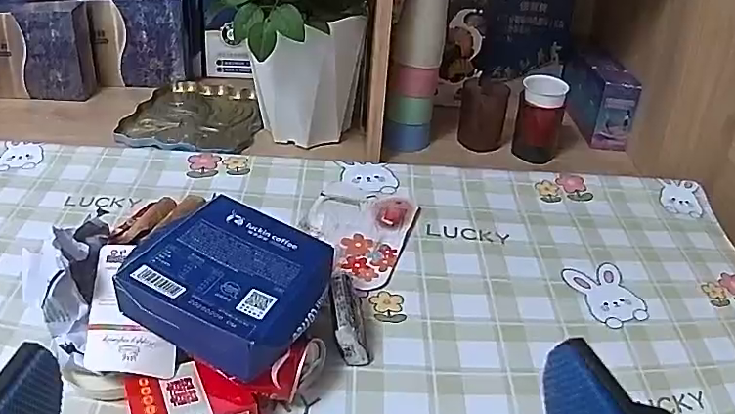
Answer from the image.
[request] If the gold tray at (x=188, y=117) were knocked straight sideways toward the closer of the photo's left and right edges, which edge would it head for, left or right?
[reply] Left
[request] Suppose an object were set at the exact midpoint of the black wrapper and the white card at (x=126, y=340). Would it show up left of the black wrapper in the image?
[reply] Yes
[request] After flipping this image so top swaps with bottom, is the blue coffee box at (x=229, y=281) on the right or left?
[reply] Left
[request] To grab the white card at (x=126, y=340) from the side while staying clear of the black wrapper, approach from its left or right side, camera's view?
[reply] Left
